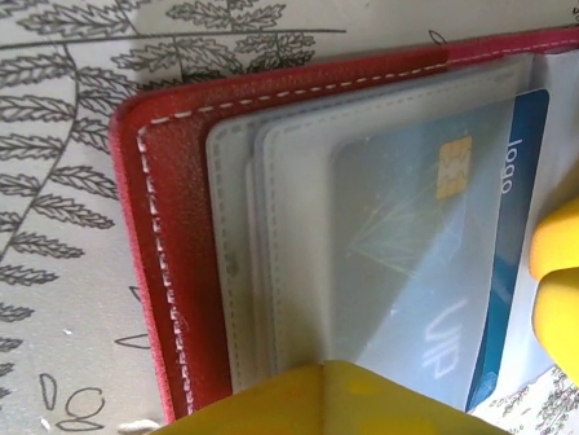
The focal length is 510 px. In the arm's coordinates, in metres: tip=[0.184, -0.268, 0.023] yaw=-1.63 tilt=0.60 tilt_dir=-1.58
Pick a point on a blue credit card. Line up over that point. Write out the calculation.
Blue credit card: pixel (530, 105)
Spot straight below the gripper: (293, 356)
Gap right in the image ≈ 0.052 m
Gap up in the image ≈ 0.045 m
Image right, in the arm's axes = (cos(yaw), sin(yaw)) = (cos(-1.63), sin(-1.63)) = (-0.059, -0.998)
Image up, in the arm's axes = (-sin(yaw), cos(yaw)) = (0.998, -0.059)
Move = gap right × image right + gap up × image up = 0.052 × (-0.059, -0.998) + 0.045 × (0.998, -0.059) = (0.042, -0.055) m
Target = tip + move = (0.184, -0.268) + (0.042, -0.055) = (0.226, -0.323) m
Distance to move = √(0.042² + (-0.055)²) = 0.069 m
Already lined up (within 0.02 m)? 0.069 ≥ 0.02, so no
